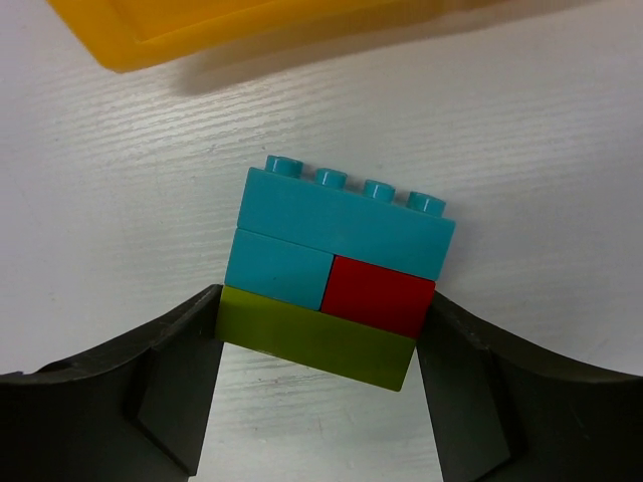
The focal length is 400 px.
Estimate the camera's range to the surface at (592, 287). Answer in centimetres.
14.6cm.
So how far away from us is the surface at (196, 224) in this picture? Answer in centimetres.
15.6cm.
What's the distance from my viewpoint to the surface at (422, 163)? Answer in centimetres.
14.4cm.
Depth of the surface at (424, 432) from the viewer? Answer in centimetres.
16.2cm.
